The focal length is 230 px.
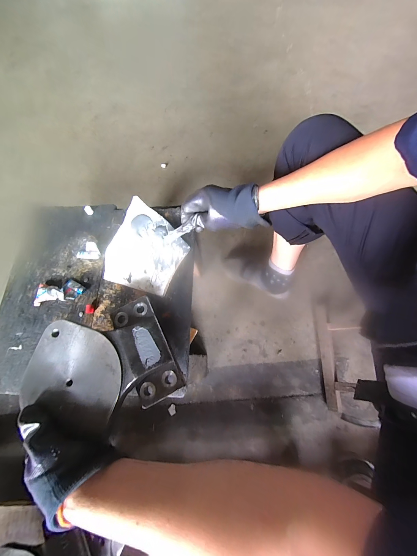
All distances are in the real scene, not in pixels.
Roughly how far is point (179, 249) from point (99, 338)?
19.7 centimetres

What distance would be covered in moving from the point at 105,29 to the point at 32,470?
1.932m

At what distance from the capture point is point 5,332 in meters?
0.383

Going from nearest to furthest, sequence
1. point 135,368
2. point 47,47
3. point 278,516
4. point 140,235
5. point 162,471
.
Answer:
point 278,516, point 162,471, point 135,368, point 140,235, point 47,47

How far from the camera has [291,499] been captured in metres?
0.169

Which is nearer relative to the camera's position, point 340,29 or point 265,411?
point 265,411

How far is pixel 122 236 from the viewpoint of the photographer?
427 millimetres

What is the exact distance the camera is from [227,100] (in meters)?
0.981

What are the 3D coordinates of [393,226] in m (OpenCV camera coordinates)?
(0.292, -0.081, 0.354)

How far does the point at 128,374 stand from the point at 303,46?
5.192 ft

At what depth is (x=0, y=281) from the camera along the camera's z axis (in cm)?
74.1

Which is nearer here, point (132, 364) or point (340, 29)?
point (132, 364)

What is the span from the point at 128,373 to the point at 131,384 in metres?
0.014

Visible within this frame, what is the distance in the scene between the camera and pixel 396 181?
0.288m

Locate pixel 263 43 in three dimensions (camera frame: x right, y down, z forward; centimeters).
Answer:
(27.0, -114.9, 110.1)

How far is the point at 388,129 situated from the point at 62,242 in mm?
546

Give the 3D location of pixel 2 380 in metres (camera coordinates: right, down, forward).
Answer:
(-0.330, 0.165, 0.361)

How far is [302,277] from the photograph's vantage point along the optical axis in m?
0.715

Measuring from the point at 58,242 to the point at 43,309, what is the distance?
0.134 meters

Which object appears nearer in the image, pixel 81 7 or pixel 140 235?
pixel 140 235

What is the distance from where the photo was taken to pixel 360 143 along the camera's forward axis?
28.5 centimetres

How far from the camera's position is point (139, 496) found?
0.655 ft

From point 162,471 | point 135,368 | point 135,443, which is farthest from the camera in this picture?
point 135,443
